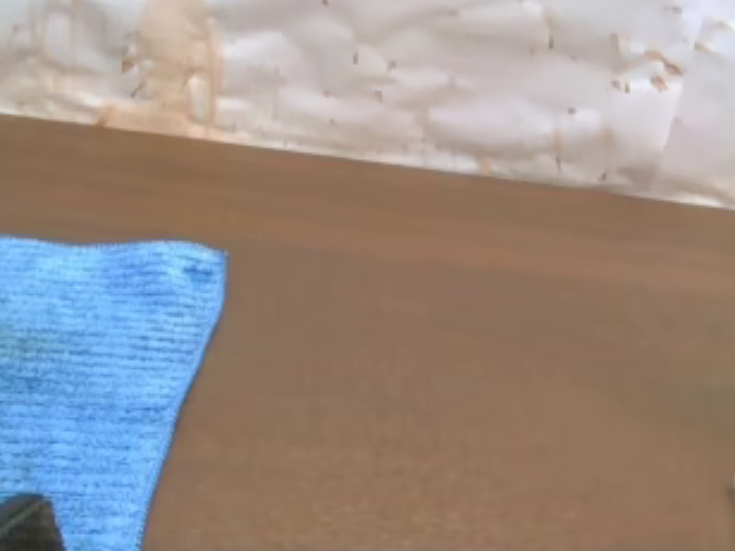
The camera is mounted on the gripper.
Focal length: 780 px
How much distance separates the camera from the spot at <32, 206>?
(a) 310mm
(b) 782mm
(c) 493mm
(c) 493mm
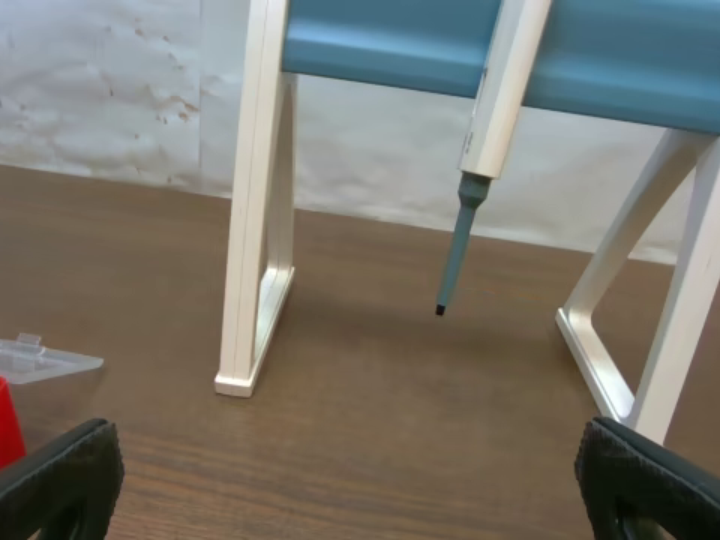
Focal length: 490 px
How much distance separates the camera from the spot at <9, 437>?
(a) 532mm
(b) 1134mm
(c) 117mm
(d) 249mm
(d) 249mm
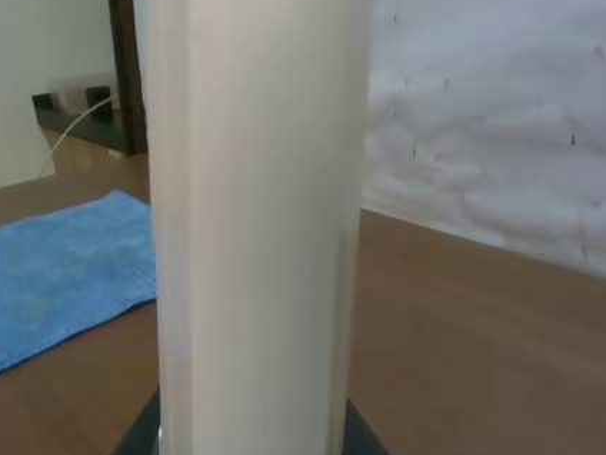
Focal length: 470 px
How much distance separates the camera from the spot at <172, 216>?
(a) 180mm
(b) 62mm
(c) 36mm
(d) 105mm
(b) 62mm
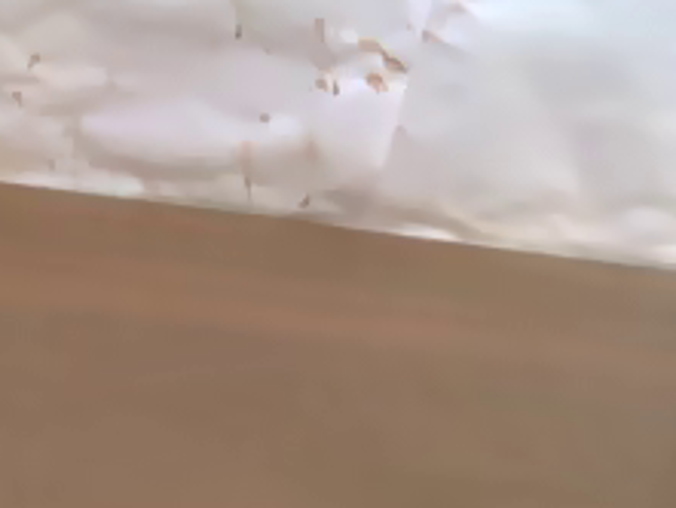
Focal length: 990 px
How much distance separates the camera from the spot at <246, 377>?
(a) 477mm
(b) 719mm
(a) 477mm
